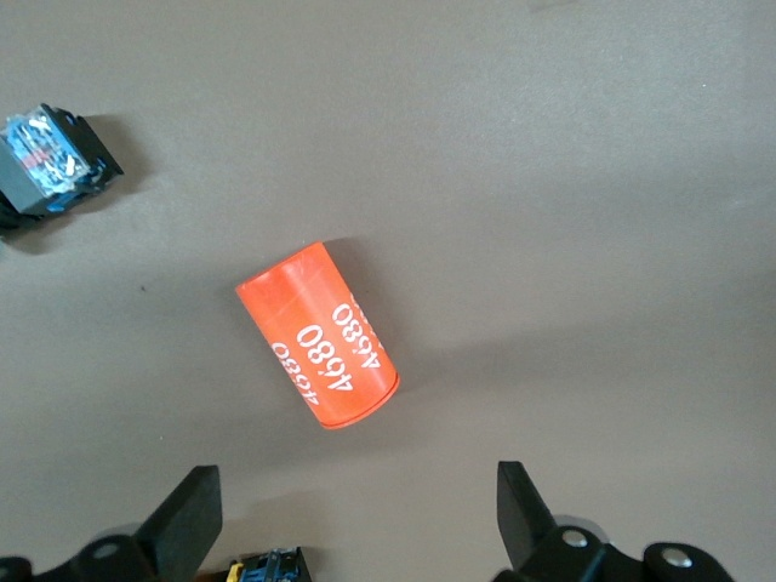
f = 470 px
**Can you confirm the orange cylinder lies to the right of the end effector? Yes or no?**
no

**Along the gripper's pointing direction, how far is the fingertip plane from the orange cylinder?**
roughly 5 cm

